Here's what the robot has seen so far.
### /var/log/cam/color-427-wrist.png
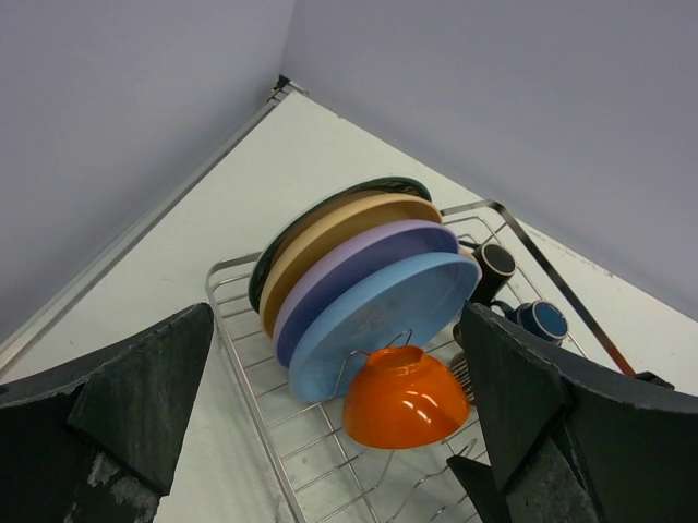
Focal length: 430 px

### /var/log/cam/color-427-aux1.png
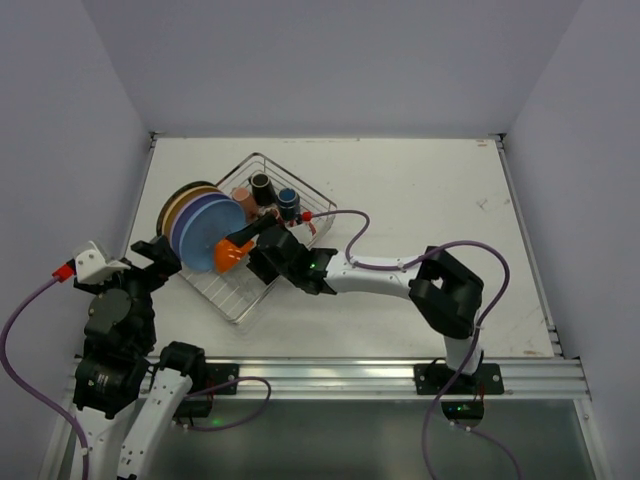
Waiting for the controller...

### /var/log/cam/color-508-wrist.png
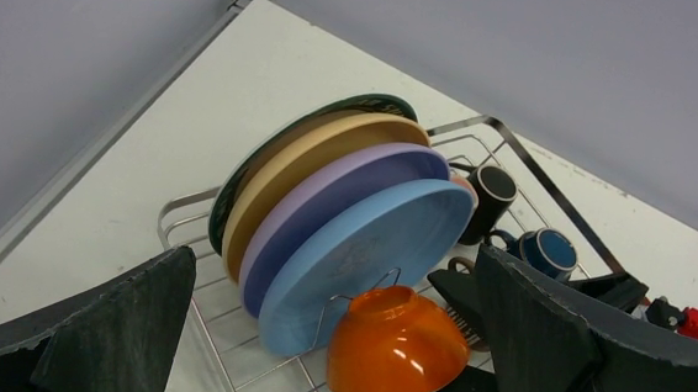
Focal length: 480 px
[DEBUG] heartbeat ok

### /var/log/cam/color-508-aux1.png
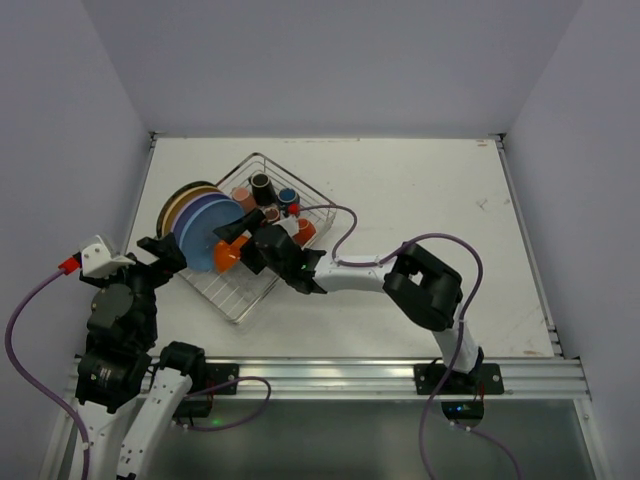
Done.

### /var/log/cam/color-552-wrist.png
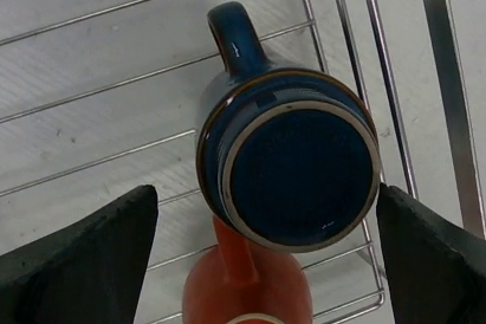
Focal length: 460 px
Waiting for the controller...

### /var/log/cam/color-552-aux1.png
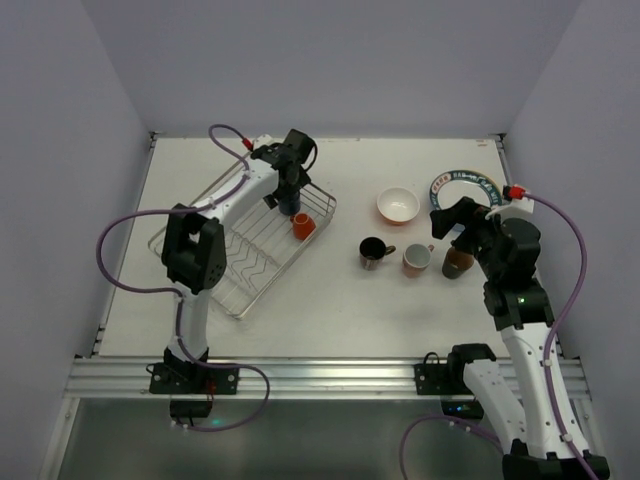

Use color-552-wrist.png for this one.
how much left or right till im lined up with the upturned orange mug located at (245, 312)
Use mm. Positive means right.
-9
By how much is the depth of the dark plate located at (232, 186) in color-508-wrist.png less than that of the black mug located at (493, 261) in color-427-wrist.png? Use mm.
173
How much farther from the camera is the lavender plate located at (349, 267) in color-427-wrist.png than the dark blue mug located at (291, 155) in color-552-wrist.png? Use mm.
178
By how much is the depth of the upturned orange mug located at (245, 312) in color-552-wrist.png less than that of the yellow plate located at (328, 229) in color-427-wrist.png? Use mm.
134
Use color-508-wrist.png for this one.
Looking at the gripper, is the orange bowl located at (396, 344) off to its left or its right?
right
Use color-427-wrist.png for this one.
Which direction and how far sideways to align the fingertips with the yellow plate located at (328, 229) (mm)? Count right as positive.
-12
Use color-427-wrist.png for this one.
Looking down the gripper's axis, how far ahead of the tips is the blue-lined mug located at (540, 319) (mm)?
188
